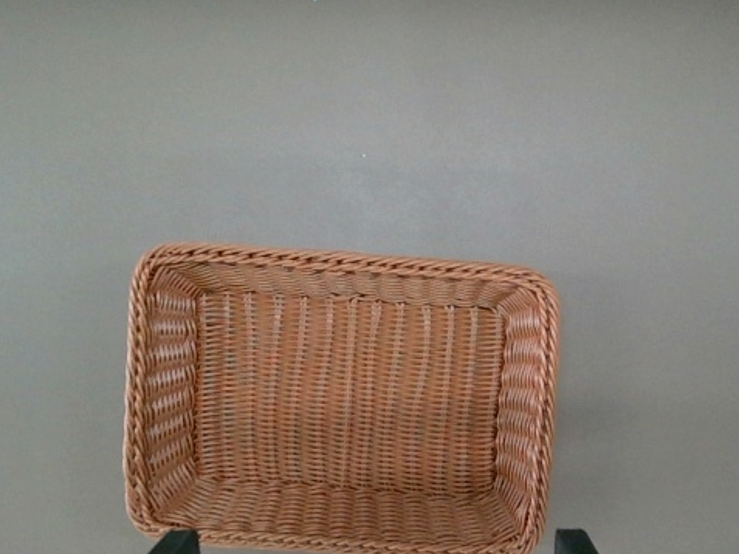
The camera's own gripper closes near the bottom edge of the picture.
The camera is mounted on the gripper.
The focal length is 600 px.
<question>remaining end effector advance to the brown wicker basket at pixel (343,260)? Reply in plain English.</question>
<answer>The remaining forward travel before the fingers are even with the brown wicker basket at pixel (343,260) is 32.2cm.</answer>
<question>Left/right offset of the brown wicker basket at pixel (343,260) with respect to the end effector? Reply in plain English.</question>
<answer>Lining my fingers up with the brown wicker basket at pixel (343,260) takes a sideways move of 4.9cm left.</answer>
